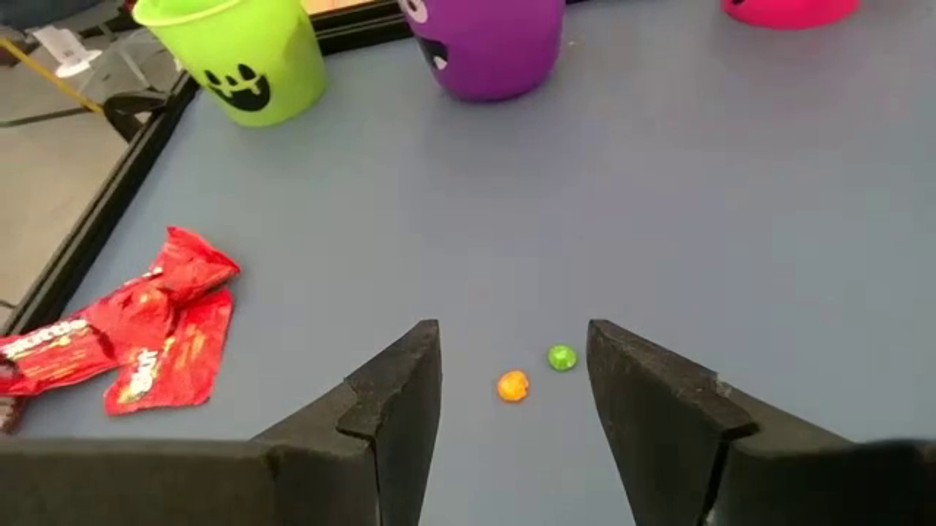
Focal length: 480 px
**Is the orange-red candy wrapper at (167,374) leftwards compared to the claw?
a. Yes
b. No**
a

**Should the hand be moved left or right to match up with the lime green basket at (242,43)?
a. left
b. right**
a

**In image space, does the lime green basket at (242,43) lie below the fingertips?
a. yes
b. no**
b

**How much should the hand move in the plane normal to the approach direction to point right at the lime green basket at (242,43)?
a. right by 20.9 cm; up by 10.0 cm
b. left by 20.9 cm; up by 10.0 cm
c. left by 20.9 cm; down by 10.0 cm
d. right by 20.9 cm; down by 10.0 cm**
b

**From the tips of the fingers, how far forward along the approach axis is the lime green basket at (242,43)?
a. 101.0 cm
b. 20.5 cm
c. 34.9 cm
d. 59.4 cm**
c

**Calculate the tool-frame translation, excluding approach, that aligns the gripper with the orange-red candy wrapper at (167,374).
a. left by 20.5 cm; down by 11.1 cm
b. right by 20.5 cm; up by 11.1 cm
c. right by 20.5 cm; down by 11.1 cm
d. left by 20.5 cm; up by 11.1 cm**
a

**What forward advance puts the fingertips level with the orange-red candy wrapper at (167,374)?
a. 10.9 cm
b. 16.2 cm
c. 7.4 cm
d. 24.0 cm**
b

